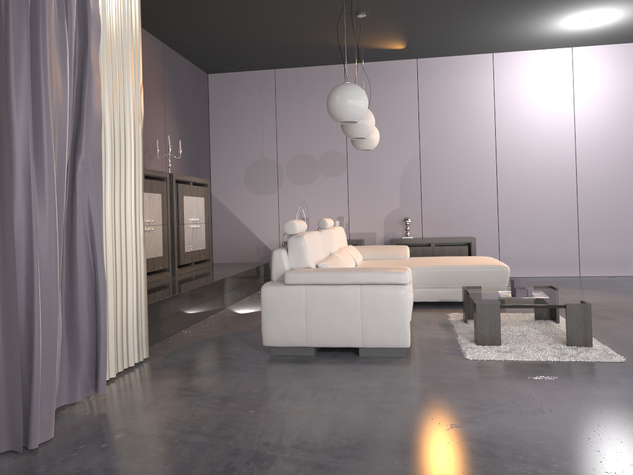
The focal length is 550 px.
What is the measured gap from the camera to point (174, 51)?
6.82 m

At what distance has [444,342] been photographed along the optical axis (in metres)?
3.72

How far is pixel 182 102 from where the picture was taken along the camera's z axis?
7.03 metres

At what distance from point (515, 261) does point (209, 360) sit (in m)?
5.09

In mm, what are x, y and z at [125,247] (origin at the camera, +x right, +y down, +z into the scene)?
(-1128, 220, 3228)

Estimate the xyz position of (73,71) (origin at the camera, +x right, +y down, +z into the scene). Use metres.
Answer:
(-1.18, -0.68, 2.67)

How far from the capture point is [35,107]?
7.38 feet

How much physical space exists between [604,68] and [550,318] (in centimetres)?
432

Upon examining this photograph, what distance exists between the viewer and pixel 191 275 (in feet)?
18.8

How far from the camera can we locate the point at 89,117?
264 cm

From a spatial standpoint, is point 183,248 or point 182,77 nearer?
point 183,248

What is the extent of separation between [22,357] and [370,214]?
5783 millimetres

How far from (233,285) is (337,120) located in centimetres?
244

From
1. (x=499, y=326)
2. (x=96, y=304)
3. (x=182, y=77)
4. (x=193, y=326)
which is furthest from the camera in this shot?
(x=182, y=77)

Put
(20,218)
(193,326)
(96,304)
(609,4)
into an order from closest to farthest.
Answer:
(20,218), (96,304), (193,326), (609,4)

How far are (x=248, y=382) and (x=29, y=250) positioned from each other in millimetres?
1328

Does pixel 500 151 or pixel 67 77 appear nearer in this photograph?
pixel 67 77

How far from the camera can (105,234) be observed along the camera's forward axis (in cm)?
301

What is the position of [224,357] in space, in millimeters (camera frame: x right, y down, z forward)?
(-584, 932, 3480)

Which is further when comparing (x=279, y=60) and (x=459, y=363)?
(x=279, y=60)

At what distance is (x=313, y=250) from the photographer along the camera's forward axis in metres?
3.85

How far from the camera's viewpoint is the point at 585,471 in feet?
5.99

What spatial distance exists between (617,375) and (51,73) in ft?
10.2
